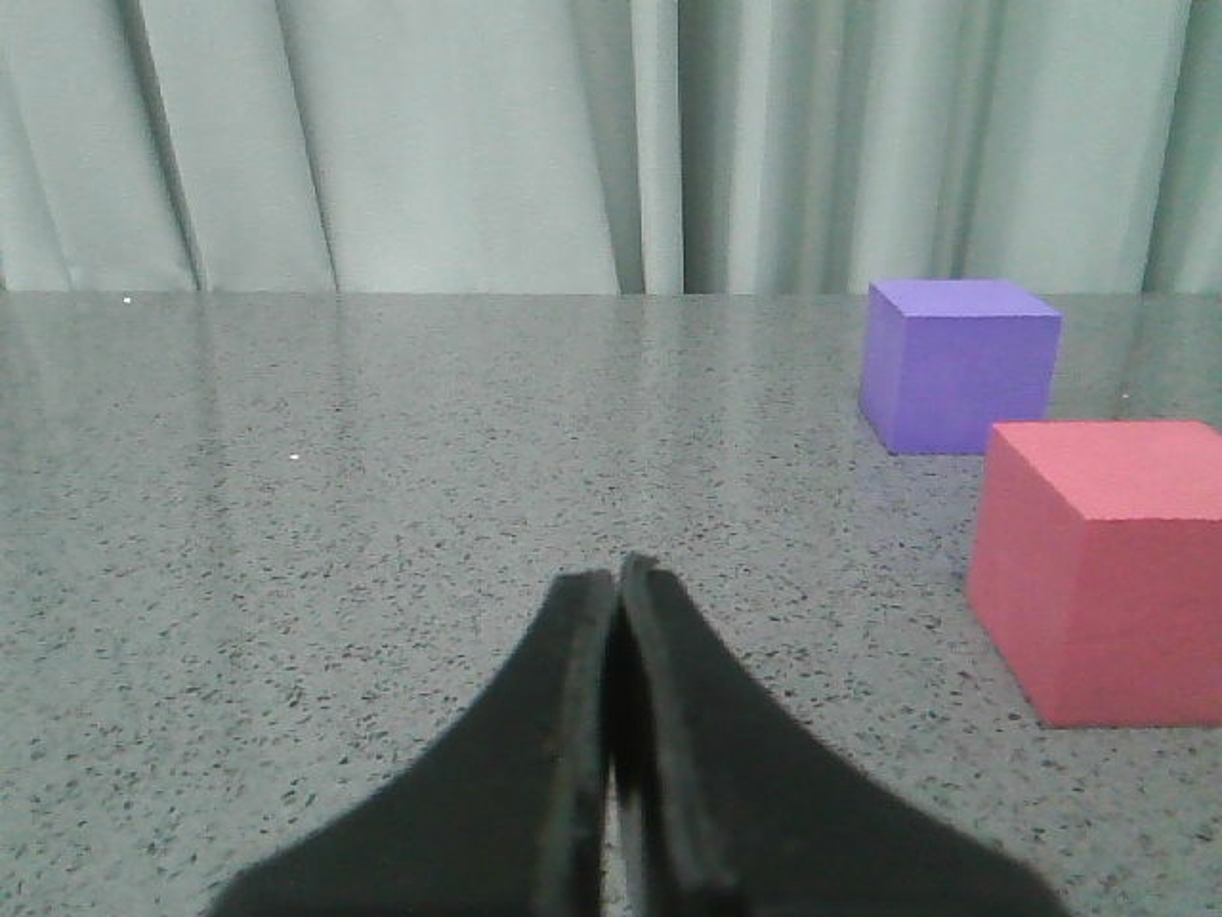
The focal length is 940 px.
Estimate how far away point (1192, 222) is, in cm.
61.8
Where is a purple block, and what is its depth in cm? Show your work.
Pixel: (961, 352)
Endpoints: (863, 365), (1053, 365)
Size in the image = 1053 − 863 = 190 px
Physical size ≈ 7.9 cm
Depth = focal length × physical size / size in the image = 940 × 7.9 / 190 = 39.1 cm
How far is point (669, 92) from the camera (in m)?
0.602
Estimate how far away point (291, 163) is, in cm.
61.9
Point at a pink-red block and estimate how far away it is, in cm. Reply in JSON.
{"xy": [1096, 562], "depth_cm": 22.1}
